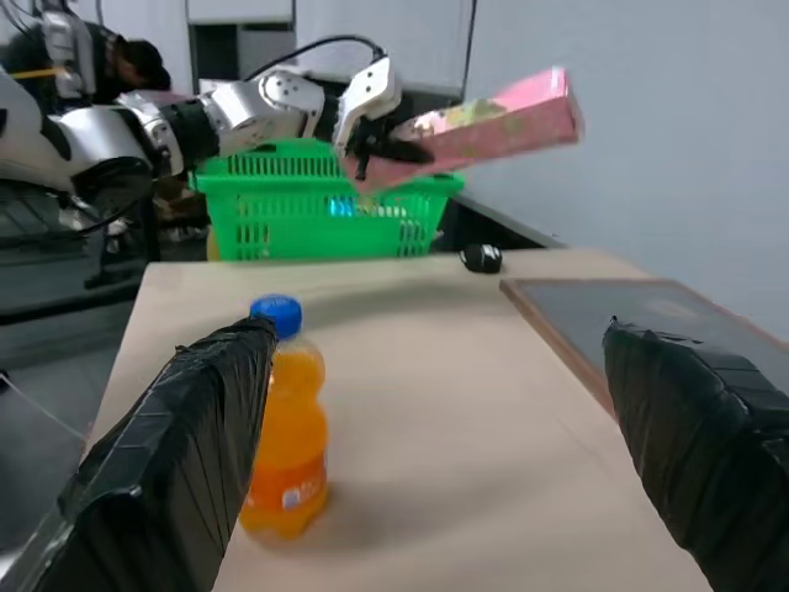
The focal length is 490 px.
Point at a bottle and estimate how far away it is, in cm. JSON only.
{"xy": [289, 490], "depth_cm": 26.6}
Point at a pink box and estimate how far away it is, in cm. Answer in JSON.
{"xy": [533, 116], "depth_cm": 39.6}
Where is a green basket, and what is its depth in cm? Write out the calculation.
Location: (284, 202)
Edges: (208, 201), (450, 196)
Size in pixels = √((450 − 208)² + (201 − 196)²) = 242 px
Real size ≈ 33.3 cm
Depth = focal length × real size ÷ size in pixels = 490 × 33.3 ÷ 242 = 67.4 cm
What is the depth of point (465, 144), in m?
0.435
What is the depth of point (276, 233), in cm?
66.1
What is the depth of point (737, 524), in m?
0.063
